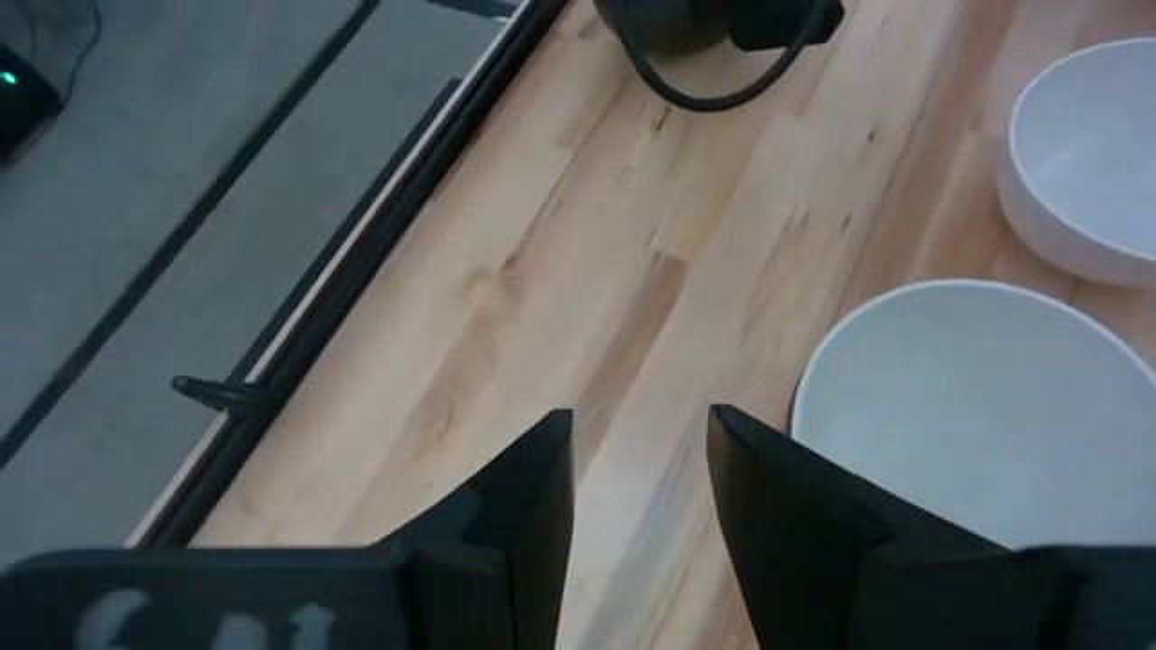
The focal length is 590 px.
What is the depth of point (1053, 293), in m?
0.36
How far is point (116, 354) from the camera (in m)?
1.61
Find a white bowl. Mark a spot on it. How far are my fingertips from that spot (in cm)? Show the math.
Where the fingertips would meet: pixel (637, 433), depth ~ 11.0 cm
White bowl: pixel (1077, 168), depth ~ 38.1 cm
Ahead = object depth - fingertip depth = 38.1 - 11.0 = 27.1 cm
Right of the fingertips ~ 31.5 cm
Down from the fingertips ~ -12.6 cm
Distance = sqrt(ahead**2 + right**2 + down**2) = sqrt(27.1**2 + 31.5**2 + (-12.6)**2) = 43.4 cm
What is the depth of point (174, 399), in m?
1.51
